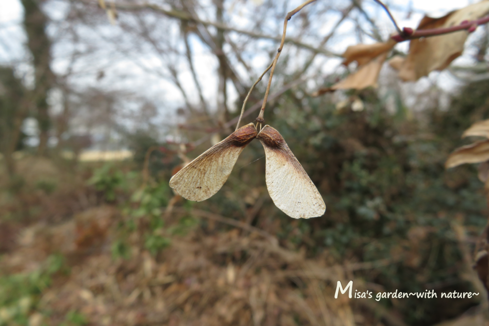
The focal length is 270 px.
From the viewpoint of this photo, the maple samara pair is 81 millimeters away.
